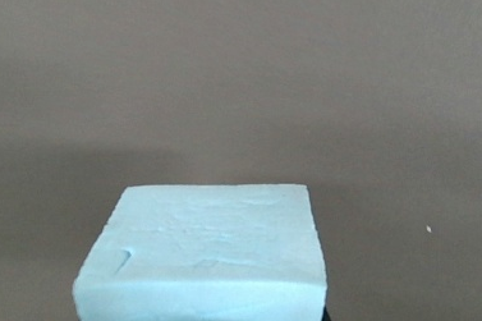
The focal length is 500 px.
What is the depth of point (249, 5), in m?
0.27
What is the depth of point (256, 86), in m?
0.28
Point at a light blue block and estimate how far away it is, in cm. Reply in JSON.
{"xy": [201, 285], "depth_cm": 12.1}
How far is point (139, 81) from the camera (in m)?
0.28
